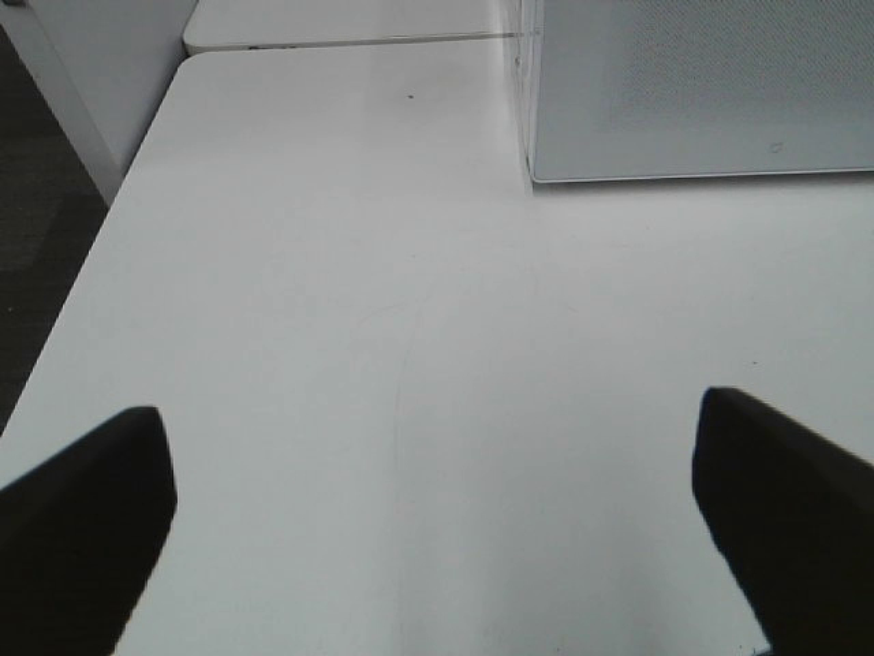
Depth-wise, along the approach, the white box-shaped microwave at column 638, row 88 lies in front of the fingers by 375 millimeters.
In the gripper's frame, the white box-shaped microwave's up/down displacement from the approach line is 42 millimeters up.
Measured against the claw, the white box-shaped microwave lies right.
